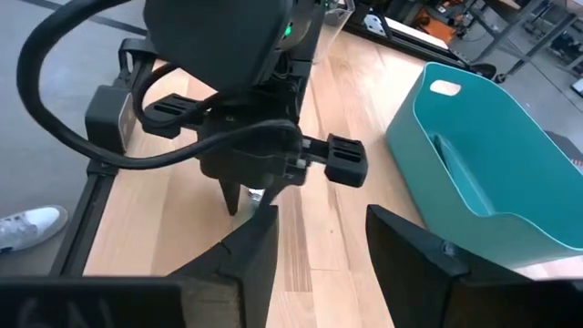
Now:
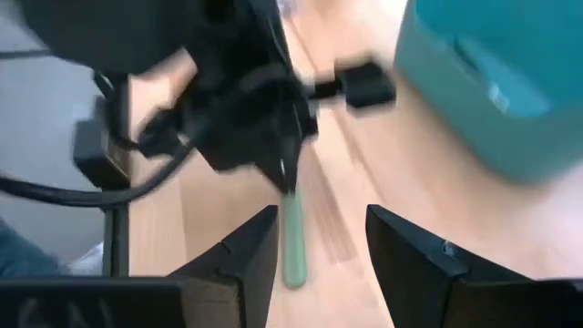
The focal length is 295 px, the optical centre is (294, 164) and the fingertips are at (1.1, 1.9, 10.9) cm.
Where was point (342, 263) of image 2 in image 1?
[298, 295]
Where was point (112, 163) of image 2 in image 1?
[119, 131]
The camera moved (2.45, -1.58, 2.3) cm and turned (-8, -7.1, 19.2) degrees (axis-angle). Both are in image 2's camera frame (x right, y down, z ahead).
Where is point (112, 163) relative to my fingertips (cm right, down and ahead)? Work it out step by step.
Same point in image 1: (119, 131)
Lens distortion: small
With the camera's turn undone = (119, 131) rotated by (8, 7.1, -19.2) degrees = (155, 144)
Disparity in x = 155 - 112 = 43 px
Pixels from centre = 155 - 294 = -139 px
Depth = (focal length * move right - pixels from centre * move ahead) / disparity = (295 * 2.45 - (-139) * 2.3) / 43 = (722.75 - (-319.7)) / 43 = 1042.45 / 43 = 24.2 cm
Right of the camera ~ -15.1 cm
Down from the camera ~ -0.1 cm
From the fingertips = (right, down, depth) - fingertips = (-15.1, -0.1, 24.2) - (1.1, 1.9, 10.9) = (-16.2, -2.0, 13.3) cm
Between the fingers? no
